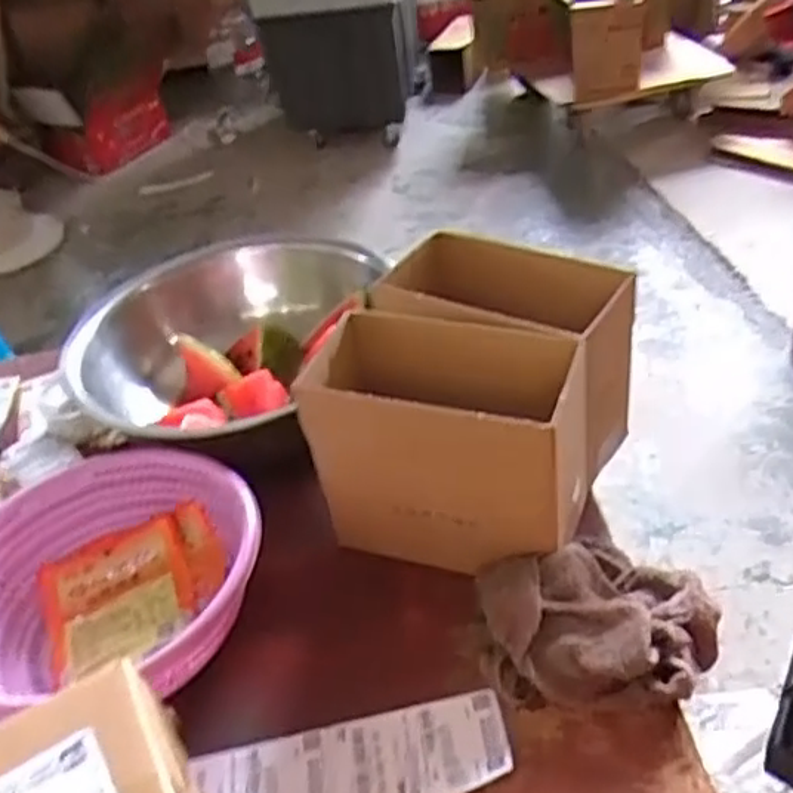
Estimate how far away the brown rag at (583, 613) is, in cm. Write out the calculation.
Opposite edges: (481, 618), (720, 618)
Actual size: about 18.9 cm
Size in the image = 720 - 481 = 239 px
Focal length: about 840 px
Depth = focal length * actual size / size in the image = 840 * 18.9 / 239 = 66.4 cm
